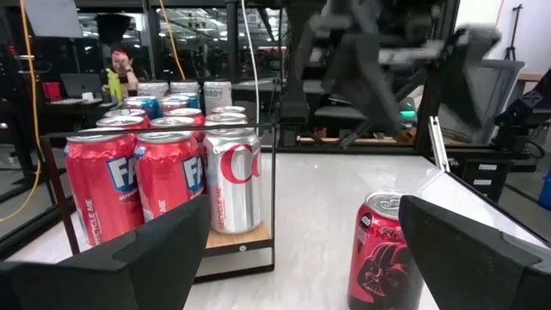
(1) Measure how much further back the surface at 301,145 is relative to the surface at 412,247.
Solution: Around 0.695m
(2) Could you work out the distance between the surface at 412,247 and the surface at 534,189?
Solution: Around 3.274m
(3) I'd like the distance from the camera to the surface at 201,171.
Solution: Around 0.292m
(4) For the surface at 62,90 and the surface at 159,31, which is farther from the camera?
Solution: The surface at 159,31
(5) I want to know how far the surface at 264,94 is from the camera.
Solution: Around 1.111m
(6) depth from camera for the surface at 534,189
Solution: Around 2.468m
